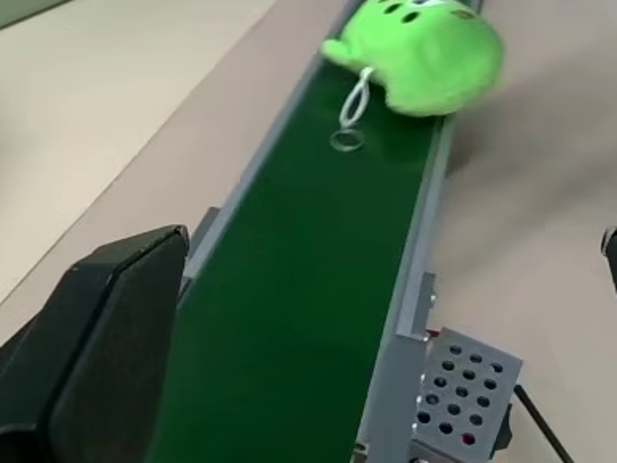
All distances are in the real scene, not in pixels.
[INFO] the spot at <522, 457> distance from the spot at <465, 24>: 217 millimetres
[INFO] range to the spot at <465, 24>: 329 millimetres
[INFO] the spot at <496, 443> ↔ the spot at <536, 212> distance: 175 millimetres
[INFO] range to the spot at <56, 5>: 574 millimetres
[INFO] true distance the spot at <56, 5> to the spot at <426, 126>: 403 millimetres
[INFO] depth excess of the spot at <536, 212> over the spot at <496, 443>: 132 millimetres
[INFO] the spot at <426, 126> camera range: 340 millimetres
